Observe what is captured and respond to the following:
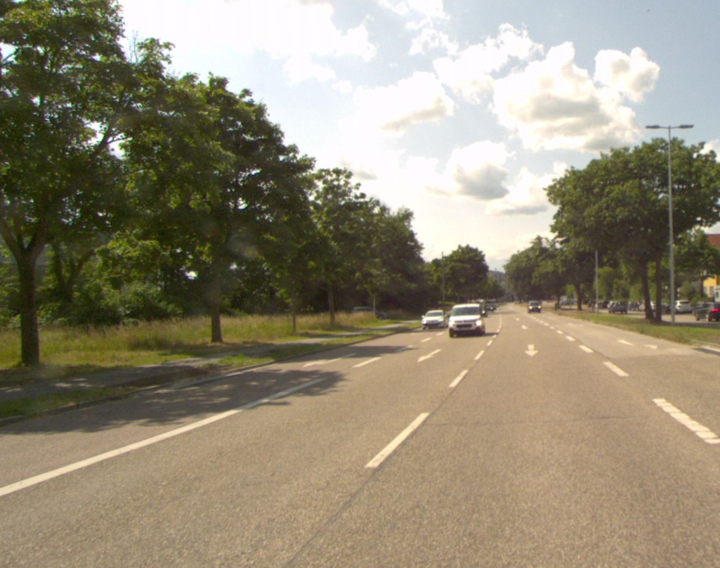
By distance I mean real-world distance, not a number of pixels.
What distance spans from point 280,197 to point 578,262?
45818 mm

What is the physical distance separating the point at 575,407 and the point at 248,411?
19.8 ft

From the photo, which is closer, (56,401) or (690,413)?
(690,413)

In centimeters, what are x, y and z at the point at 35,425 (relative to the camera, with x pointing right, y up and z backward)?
(-519, -247, -1194)

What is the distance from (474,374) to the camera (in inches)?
557

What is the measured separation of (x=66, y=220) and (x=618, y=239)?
1014 inches

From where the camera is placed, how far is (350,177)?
49.1m

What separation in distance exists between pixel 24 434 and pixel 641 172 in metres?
27.1

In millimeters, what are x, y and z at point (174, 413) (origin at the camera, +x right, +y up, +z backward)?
(-3131, -2427, -12138)

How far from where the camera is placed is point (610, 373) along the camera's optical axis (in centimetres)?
1216

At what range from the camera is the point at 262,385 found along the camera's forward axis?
15.5 metres

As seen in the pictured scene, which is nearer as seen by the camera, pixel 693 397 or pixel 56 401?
pixel 693 397

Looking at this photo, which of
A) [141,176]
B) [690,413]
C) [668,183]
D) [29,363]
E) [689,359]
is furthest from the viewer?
[668,183]

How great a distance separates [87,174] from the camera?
2056 centimetres

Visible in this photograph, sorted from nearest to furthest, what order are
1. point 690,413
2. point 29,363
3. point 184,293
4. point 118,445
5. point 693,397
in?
point 690,413
point 693,397
point 118,445
point 29,363
point 184,293

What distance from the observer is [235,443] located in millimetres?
8673

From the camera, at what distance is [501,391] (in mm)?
11057

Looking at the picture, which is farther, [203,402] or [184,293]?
[184,293]

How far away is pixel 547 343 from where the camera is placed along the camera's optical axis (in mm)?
22263

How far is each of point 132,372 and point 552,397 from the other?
45.9ft

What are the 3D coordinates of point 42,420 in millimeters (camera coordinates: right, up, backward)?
(-5193, -2438, -12221)

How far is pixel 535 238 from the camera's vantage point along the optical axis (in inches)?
2709

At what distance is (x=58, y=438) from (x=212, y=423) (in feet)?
6.91
